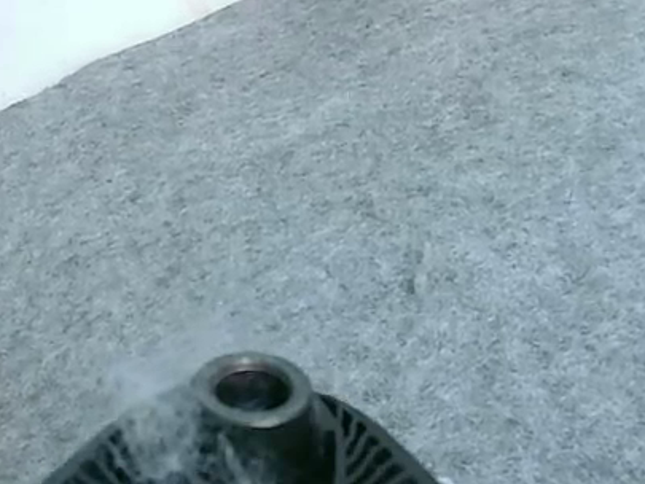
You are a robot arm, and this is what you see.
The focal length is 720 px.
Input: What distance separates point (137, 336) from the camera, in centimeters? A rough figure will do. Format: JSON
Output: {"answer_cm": 28}
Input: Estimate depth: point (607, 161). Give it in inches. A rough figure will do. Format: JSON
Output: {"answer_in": 12}
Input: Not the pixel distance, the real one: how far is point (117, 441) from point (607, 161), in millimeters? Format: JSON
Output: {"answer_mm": 253}
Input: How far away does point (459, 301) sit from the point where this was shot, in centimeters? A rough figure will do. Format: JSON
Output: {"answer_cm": 26}
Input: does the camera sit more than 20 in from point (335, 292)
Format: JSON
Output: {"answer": false}
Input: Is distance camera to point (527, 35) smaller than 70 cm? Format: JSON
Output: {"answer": true}
